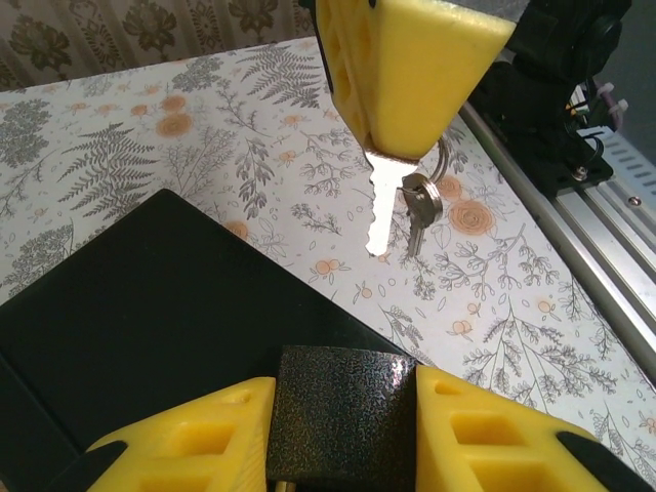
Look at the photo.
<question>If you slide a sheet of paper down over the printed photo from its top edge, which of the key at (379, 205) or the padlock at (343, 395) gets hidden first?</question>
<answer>The key.</answer>
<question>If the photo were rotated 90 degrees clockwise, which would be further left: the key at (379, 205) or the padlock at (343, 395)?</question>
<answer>The padlock.</answer>
